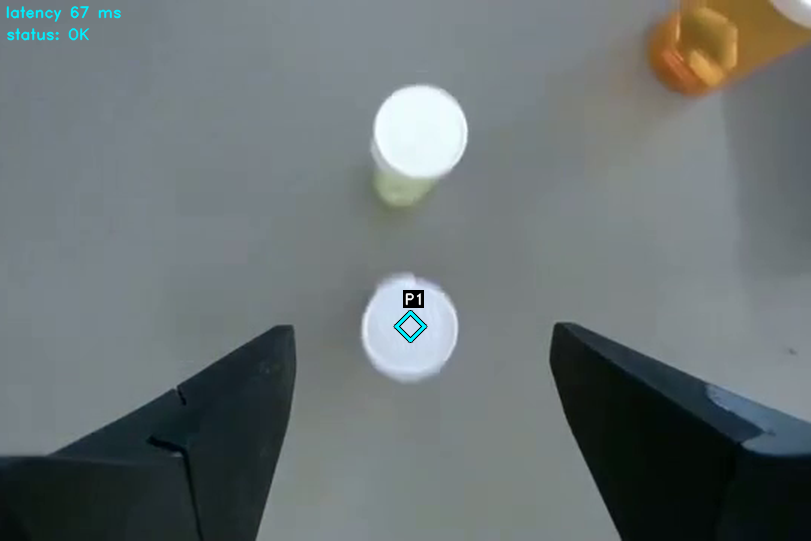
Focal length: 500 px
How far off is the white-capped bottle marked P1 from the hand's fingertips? Roughly 1.5 cm.
